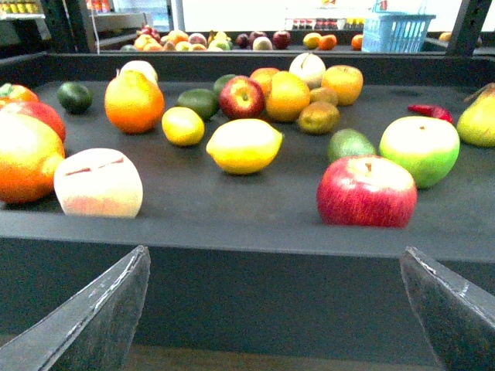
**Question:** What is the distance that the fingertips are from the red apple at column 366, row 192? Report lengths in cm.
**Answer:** 15.8 centimeters.

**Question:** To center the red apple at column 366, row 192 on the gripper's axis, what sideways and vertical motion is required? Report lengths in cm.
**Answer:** In the end effector's frame, pointing the fingers straight at the red apple at column 366, row 192 calls for a shift of 8.2 centimeters right and 4.9 centimeters down.

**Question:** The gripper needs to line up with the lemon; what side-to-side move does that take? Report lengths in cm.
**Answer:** It's 1.2 centimeters left.

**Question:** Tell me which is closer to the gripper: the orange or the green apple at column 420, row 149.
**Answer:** Closest is the green apple.

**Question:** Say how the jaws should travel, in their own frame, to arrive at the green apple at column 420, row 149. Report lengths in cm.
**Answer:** The gripper should go 17.4 centimeters right, 5.6 centimeters down and 22.6 centimeters forward.

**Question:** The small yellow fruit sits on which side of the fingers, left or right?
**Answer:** Going by the photo, left.

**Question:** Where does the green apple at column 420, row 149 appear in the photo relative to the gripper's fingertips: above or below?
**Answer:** The green apple at column 420, row 149 appears above the gripper's fingertips in the photo.

